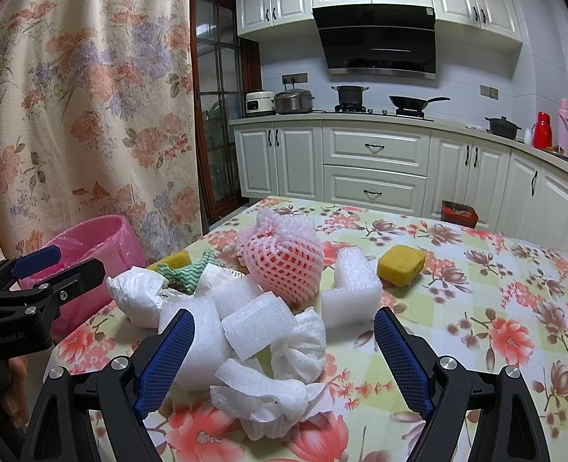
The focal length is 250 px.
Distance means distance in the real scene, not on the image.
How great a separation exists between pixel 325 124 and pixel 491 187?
47.98 inches

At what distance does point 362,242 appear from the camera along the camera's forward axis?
40.5 cm

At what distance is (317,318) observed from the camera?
214 millimetres

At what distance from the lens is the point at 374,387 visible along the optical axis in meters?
0.180

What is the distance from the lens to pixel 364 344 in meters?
0.226

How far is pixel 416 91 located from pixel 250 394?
2.220m

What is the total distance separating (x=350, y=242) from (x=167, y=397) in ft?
1.139

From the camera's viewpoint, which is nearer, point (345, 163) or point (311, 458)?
point (311, 458)

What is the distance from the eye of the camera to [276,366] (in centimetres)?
18.7

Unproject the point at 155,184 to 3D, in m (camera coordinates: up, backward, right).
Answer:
(0.132, -0.620, -0.354)

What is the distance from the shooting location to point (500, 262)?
0.313m

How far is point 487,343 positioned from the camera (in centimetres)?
18.9

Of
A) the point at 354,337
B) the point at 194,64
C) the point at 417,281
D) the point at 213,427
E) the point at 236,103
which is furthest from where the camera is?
the point at 236,103

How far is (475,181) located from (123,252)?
1.791 metres

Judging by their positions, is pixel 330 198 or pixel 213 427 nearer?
pixel 213 427

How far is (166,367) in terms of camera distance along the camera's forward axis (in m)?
0.082

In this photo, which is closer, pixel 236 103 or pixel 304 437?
pixel 304 437

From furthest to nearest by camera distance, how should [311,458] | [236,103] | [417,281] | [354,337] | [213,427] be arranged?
[236,103] > [417,281] > [354,337] > [213,427] > [311,458]

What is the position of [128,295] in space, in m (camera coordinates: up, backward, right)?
(-0.069, -0.233, -0.174)

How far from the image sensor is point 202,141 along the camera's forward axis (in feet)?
6.104

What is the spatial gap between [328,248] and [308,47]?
223.8 cm

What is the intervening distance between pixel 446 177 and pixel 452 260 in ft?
4.433

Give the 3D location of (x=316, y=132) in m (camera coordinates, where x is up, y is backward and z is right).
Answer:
(0.696, -1.660, 0.228)
